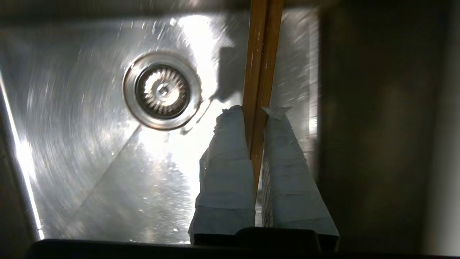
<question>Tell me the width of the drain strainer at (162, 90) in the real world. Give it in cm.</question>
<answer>Approximately 11.6 cm.</answer>
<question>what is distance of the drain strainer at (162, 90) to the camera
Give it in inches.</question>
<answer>Approximately 13.9 in.</answer>
